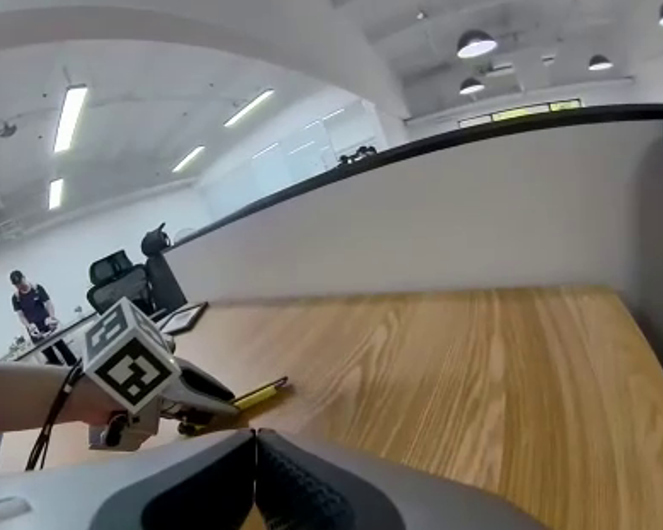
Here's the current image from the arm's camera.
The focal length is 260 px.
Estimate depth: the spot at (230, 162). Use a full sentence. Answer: Along the camera's viewing axis, the spot at (230, 162) is 562.1 centimeters out.
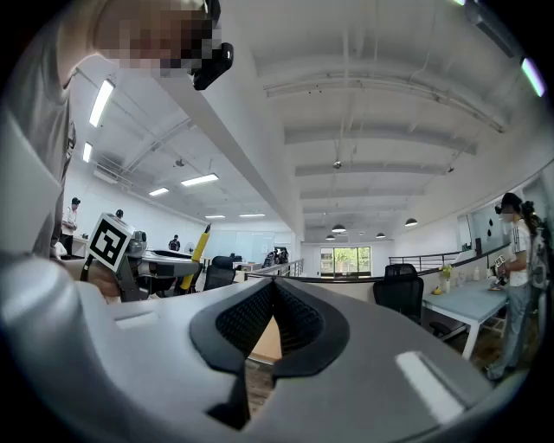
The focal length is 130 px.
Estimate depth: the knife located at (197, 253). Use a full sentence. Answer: Along the camera's viewing axis, the knife located at (197, 253) is 22.1 centimeters out.
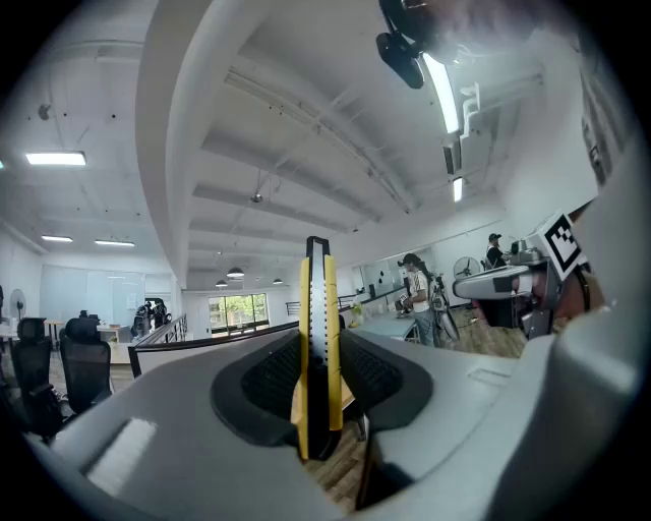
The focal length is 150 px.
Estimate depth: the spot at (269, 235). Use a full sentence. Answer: Along the camera's viewing axis, the spot at (269, 235) is 555.7 centimeters out.
